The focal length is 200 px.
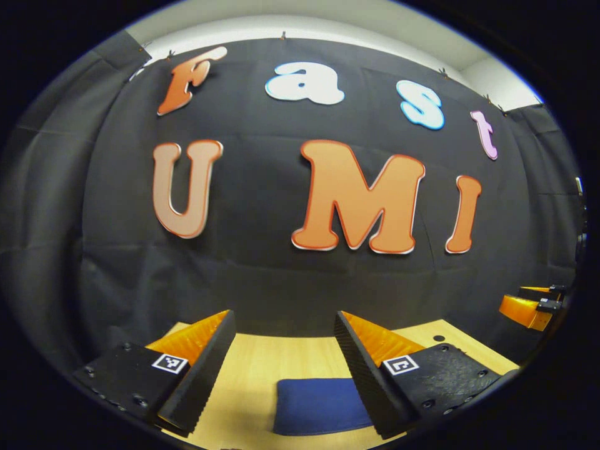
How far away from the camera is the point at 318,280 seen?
34.4cm

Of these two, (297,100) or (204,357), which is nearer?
(204,357)

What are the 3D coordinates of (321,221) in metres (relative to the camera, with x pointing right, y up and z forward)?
(0.035, 0.006, 0.322)

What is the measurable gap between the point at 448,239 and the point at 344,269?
262 millimetres

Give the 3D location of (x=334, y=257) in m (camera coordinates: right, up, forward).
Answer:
(0.060, -0.063, 0.338)

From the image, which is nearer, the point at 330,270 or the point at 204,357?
the point at 204,357

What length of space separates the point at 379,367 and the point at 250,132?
34.6cm

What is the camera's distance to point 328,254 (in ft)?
1.102

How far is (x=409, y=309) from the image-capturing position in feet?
1.226

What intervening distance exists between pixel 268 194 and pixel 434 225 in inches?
13.03

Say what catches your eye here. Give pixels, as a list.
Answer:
- light wooden table (261, 368)
- black cloth wall (274, 281)

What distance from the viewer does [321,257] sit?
13.23 inches

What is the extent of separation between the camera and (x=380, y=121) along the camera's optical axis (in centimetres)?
29.0

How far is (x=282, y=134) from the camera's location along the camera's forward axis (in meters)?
0.288

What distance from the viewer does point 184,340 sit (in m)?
0.080

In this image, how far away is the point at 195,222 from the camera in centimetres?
30.9

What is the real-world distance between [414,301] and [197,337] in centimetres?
44.7
